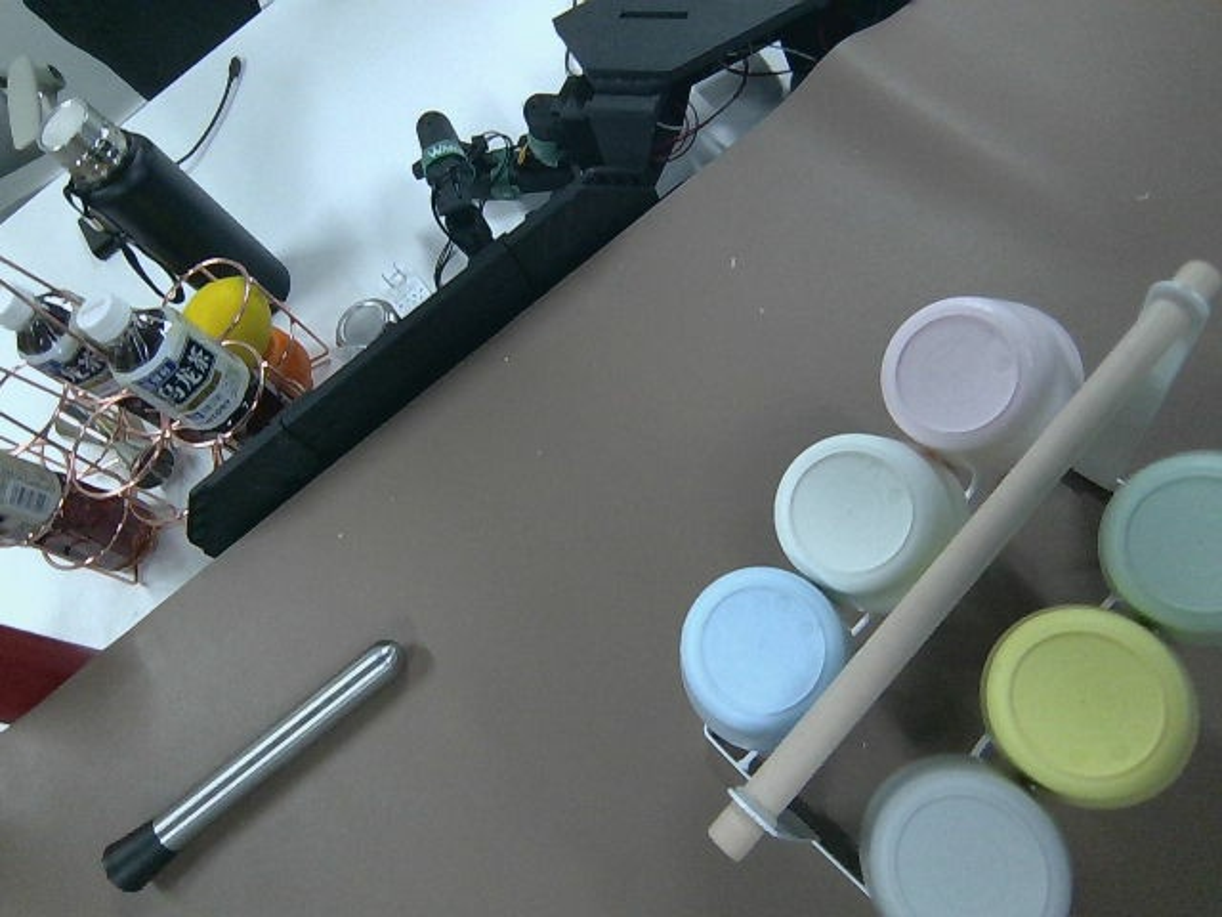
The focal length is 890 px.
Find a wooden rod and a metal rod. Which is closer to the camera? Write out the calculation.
Wooden rod: at (967, 562), depth ≈ 28.6 cm
Metal rod: at (251, 772), depth ≈ 51.6 cm
Depths: 28.6 < 51.6
Answer: wooden rod
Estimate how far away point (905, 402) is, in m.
0.339
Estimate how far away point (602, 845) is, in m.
0.455
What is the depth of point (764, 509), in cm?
49.9
